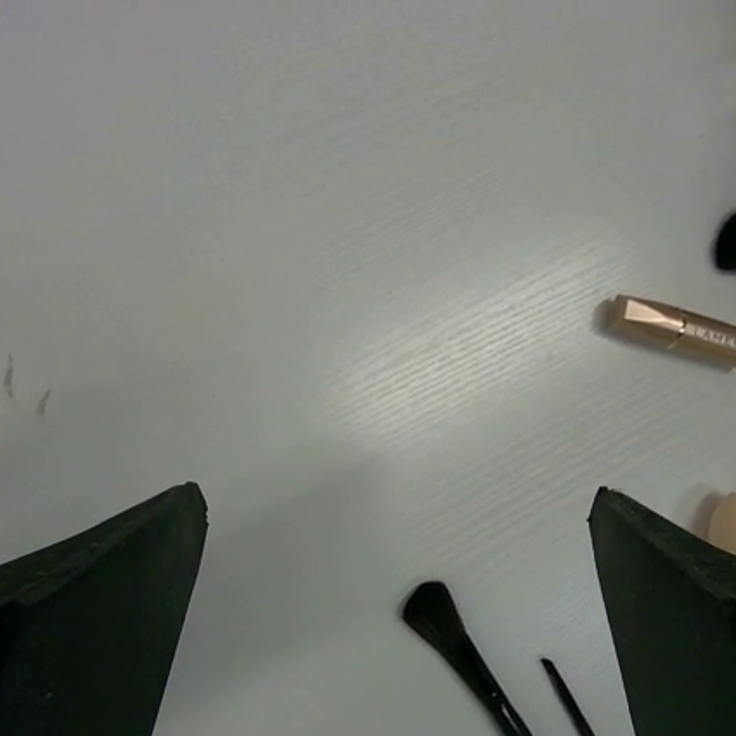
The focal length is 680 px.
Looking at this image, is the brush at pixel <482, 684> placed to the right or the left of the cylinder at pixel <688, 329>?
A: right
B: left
B
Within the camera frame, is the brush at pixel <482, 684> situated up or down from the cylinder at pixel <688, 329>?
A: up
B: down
B
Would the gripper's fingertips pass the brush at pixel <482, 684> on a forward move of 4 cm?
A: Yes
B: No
A
